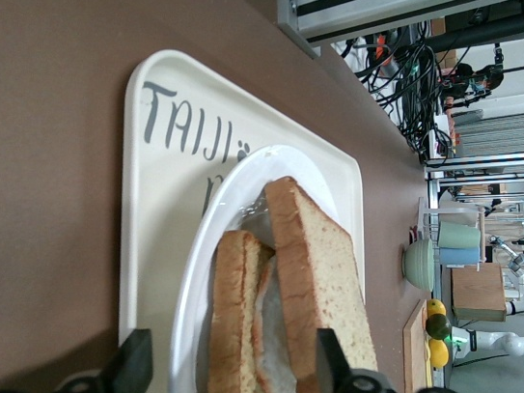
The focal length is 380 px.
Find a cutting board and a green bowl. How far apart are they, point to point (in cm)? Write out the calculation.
Cutting board: at (417, 361), depth: about 89.9 cm
Green bowl: at (419, 268), depth: about 82.6 cm
Gap across the image: about 24.0 cm
Depth gap = 89.9 - 82.6 = 7.3 cm
Straight-line distance = sqrt(gap across the image^2 + depth gap^2) = sqrt(24.0^2 + 7.3^2) = 25.1 cm
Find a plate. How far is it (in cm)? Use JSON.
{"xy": [273, 162], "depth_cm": 22.8}
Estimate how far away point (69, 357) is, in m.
0.143
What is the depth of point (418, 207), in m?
1.191
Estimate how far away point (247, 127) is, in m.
0.267
